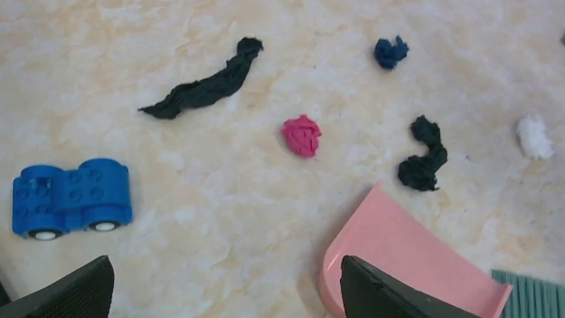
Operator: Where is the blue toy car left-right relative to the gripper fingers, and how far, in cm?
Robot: left 12.6
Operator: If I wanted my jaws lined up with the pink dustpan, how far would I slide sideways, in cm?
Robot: right 13.9
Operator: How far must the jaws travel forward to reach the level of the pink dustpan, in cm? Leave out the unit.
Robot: 13.1
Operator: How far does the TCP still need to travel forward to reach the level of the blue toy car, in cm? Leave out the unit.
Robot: 12.4
